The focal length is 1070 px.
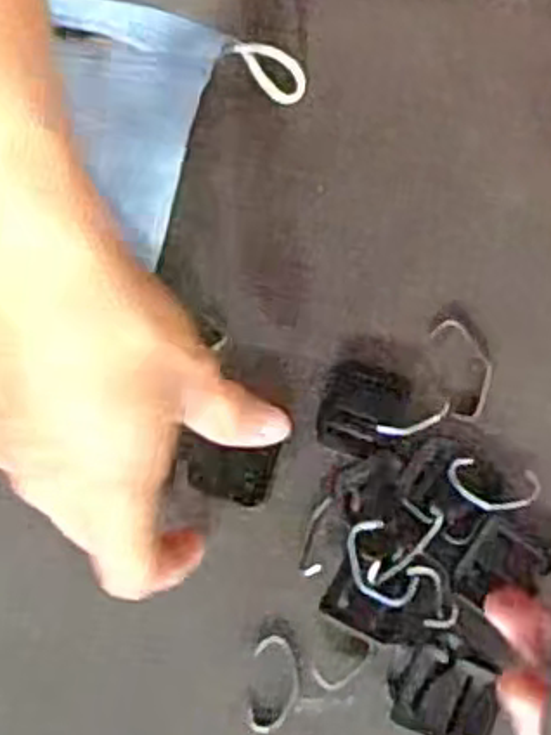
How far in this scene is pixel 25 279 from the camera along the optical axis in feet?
1.002

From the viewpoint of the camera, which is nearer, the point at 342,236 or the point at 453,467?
the point at 453,467

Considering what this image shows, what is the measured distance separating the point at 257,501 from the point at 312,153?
0.143 metres

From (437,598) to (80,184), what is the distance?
0.187 meters

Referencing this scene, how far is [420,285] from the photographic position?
41.4 cm

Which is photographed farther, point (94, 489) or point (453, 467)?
point (453, 467)

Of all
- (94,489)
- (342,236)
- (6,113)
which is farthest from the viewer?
(342,236)

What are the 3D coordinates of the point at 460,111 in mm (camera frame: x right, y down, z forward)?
(76, -105, 431)

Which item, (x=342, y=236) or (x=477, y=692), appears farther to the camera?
(x=342, y=236)

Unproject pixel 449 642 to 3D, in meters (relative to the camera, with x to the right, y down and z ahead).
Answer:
(0.061, 0.096, 0.369)

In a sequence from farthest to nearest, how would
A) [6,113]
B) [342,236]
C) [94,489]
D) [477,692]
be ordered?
[342,236] → [477,692] → [94,489] → [6,113]

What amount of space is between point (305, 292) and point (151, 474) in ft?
0.380

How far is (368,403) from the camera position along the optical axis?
0.399 metres

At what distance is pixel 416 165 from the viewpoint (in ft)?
1.406

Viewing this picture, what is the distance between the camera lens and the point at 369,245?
16.62 inches

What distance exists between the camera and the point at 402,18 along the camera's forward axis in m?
0.442

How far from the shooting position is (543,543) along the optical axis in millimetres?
375

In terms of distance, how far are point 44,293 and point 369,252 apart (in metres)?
0.156

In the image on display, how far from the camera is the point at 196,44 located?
16.83 inches

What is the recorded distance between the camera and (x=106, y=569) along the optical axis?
0.351 meters

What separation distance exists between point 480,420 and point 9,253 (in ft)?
0.592

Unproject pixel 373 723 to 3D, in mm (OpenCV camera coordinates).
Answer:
(34, 123, 368)

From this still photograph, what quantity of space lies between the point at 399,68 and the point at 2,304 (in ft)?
0.686
